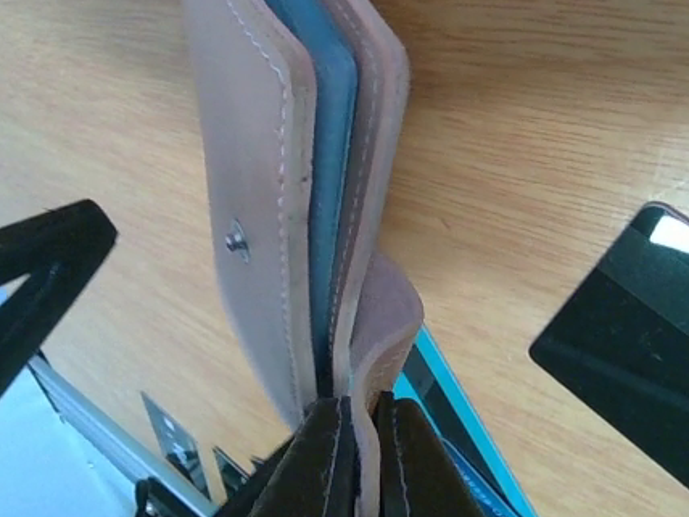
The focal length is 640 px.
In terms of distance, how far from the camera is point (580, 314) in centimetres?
12.6

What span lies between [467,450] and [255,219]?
0.113 meters

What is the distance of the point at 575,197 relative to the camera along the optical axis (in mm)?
111

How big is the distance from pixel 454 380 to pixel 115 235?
0.097m

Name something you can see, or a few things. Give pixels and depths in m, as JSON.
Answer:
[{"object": "blue card", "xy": [330, 192], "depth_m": 0.092}, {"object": "holder", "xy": [255, 113], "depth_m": 0.089}]

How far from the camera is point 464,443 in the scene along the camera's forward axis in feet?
0.602

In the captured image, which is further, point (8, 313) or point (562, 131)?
point (8, 313)

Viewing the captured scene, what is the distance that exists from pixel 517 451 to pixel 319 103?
0.392ft

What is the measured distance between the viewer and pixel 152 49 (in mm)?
178

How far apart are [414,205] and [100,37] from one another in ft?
0.396

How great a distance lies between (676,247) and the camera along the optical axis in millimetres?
103

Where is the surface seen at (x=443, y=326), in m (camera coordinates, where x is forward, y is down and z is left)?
(0.159, 0.017, -0.025)

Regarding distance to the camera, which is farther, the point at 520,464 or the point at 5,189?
the point at 5,189

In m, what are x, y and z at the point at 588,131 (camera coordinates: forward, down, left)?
(0.102, -0.021, -0.040)

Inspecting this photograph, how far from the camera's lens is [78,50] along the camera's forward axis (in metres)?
0.210

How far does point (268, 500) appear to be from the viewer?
0.216 ft

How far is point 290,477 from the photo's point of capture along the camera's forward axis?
70mm

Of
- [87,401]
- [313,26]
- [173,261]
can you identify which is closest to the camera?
[313,26]
